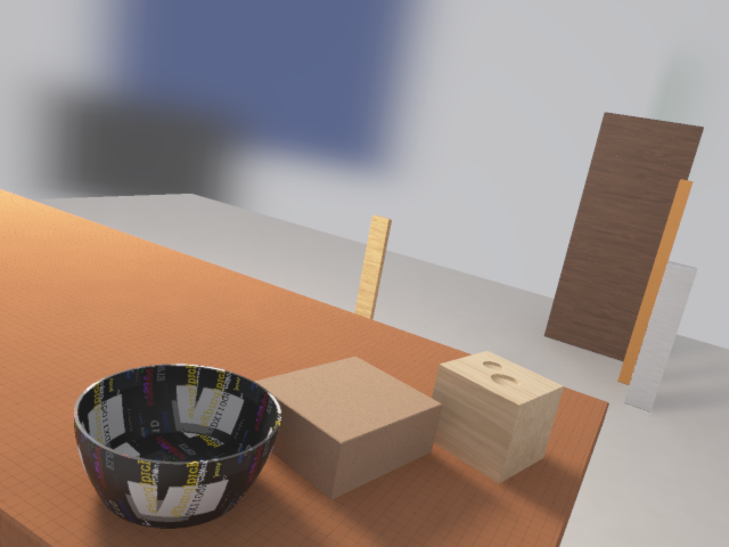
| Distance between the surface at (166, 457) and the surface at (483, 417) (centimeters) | 27 |
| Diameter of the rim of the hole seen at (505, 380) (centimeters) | 3 |
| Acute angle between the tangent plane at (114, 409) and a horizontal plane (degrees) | 74 |
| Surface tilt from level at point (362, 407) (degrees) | 0 |
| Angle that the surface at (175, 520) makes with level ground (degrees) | 64 |
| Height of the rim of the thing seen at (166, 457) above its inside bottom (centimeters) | 5 |
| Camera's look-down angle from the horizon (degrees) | 15 |
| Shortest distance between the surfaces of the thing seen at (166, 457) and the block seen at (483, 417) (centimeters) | 17 |
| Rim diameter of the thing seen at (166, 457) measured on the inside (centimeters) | 14 |
